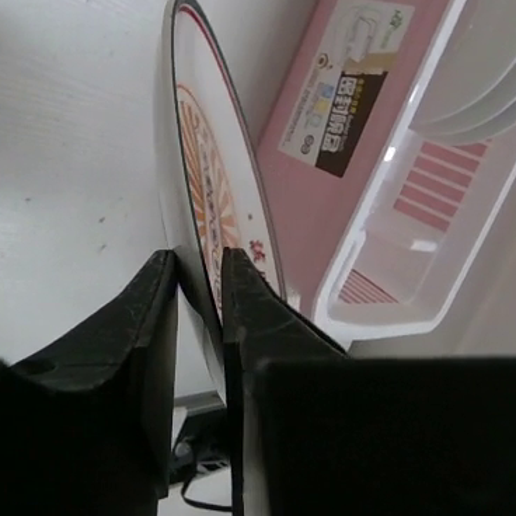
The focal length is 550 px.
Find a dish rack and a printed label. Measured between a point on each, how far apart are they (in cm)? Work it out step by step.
Dish rack: pixel (383, 215), depth ≈ 70.9 cm
Printed label: pixel (365, 30), depth ≈ 46.3 cm
Difference in the image plane ≈ 18.6 cm
Depth difference = 70.9 - 46.3 = 24.6 cm
Distance = √(difference in the image plane² + depth difference²) = √(18.6² + 24.6²) = 30.8 cm
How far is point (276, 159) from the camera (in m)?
0.514
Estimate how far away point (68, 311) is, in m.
0.469
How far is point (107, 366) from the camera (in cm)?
7.1
